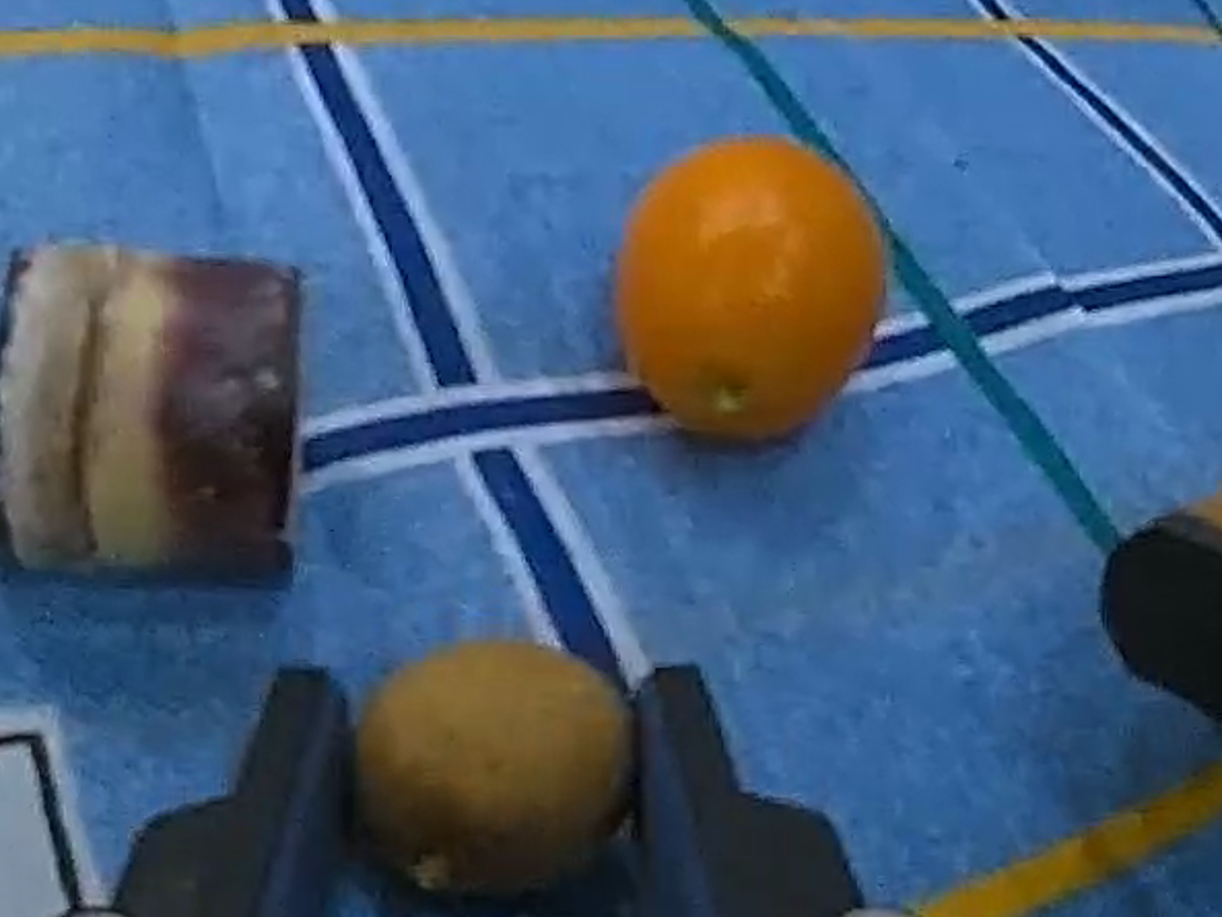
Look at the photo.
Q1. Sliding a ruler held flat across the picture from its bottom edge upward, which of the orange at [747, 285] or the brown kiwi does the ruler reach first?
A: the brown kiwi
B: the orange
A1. A

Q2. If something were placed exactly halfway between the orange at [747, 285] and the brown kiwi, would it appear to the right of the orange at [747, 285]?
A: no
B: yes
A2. A

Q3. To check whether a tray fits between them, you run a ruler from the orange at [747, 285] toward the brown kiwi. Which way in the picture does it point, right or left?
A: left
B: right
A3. A

